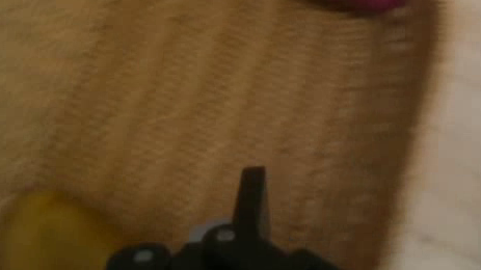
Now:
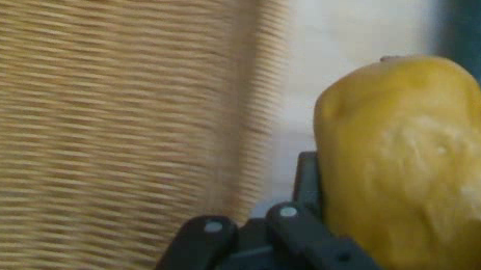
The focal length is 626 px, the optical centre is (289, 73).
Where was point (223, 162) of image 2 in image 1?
[324, 229]
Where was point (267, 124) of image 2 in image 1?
[390, 206]
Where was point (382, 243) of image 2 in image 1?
out of view
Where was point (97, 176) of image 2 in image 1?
[199, 206]
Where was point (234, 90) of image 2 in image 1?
[351, 162]
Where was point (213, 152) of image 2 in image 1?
[316, 215]
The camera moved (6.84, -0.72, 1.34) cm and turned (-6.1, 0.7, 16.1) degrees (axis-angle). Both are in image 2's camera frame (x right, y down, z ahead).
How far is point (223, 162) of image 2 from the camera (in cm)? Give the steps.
Same point in image 1: (324, 229)
Lens distortion: small
Corrected for the turn = (324, 229) rotated by (6.1, -0.7, -16.1) degrees = (348, 146)
Shift in x = 348 − 223 = 125 px
Pixels from centre = 348 − 289 = 59 px
Depth = (focal length × move right − pixels from centre × move ahead) / shift = (626 × 6.84 − 59 × 1.34) / 125 = (4281.84 − 79.06) / 125 = 4202.78 / 125 = 33.6 cm
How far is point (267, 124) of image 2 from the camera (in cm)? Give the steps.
Same point in image 1: (390, 206)
Lens distortion: small
Corrected for the turn = (390, 206) rotated by (6.1, -0.7, -16.1) degrees = (404, 107)
Shift in x = 404 − 267 = 137 px
Pixels from centre = 404 − 289 = 115 px
Depth = (focal length × move right − pixels from centre × move ahead) / shift = (626 × 6.84 − 115 × 1.34) / 137 = (4281.84 − 154.1) / 137 = 4127.74 / 137 = 30.1 cm
